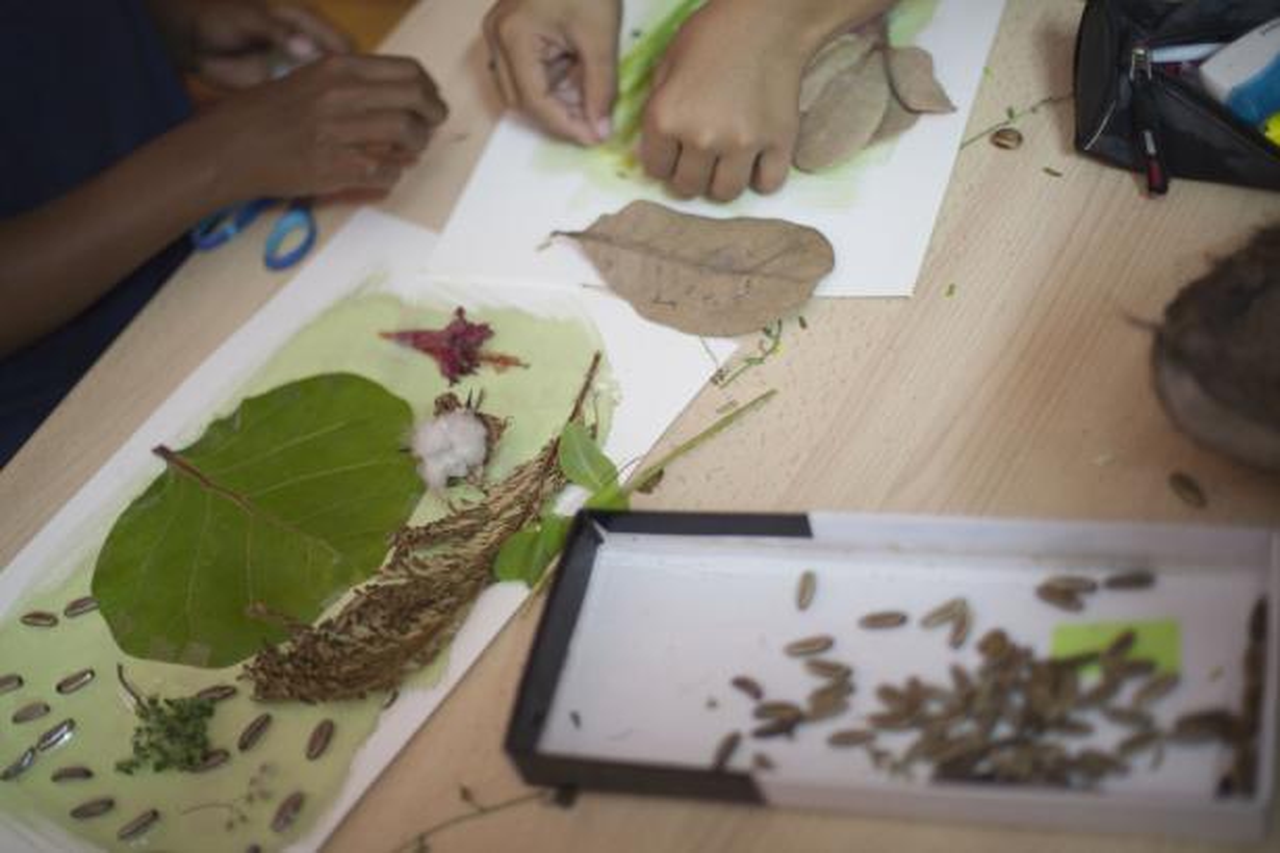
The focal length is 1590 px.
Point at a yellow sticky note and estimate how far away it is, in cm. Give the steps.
Pixel: (1104, 633)
Endpoints: (1054, 635), (1181, 643)
Apparent size = √((1181 − 1054)² + (643 − 635)²) = 127 px
Physical size ≈ 5.4 cm
Distance from the camera = focal length × physical size ÷ apparent size = 1590 × 5.4 ÷ 127 = 67.6 cm
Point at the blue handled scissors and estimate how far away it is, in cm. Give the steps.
Pixel: (277, 240)
Endpoints: (194, 229), (315, 234)
Apparent size = √((315 − 194)² + (234 − 229)²) = 121 px
Physical size ≈ 7.2 cm
Distance from the camera = focal length × physical size ÷ apparent size = 1590 × 7.2 ÷ 121 = 94.6 cm
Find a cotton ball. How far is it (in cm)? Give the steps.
Pixel: (450, 446)
Endpoints: (423, 477), (477, 419)
Apparent size = √((477 − 423)² + (477 − 419)²) = 79 px
Physical size ≈ 4.0 cm
Distance from the camera = focal length × physical size ÷ apparent size = 1590 × 4.0 ÷ 79 = 80.5 cm
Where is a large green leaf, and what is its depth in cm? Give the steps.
Pixel: (261, 521)
Endpoints: (115, 633), (406, 404)
Apparent size = √((406 − 115)² + (633 − 404)²) = 370 px
Physical size ≈ 18.9 cm
Distance from the camera = focal length × physical size ÷ apparent size = 1590 × 18.9 ÷ 370 = 81.2 cm
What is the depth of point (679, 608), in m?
0.728
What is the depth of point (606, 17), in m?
0.933
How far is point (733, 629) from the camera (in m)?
0.720
